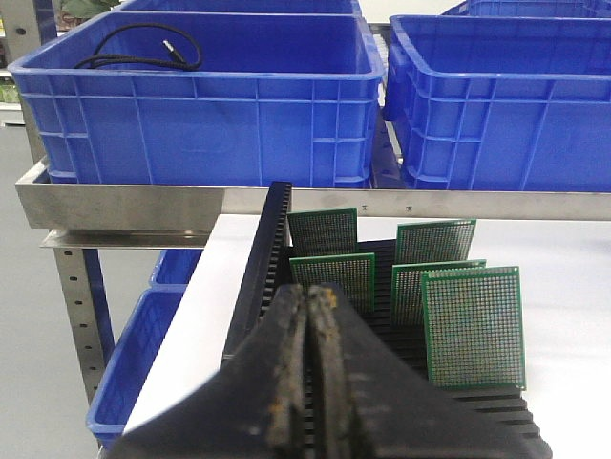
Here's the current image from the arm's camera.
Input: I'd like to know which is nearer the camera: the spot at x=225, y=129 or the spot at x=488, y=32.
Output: Looks like the spot at x=225, y=129.
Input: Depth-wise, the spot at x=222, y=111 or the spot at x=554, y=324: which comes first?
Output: The spot at x=554, y=324.
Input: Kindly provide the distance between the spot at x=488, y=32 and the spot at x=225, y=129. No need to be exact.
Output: Close to 20 inches.
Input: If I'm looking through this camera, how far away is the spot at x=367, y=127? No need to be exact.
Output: Roughly 22 inches from the viewpoint.
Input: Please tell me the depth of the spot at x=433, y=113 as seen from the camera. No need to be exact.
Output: Looks like 21 inches.
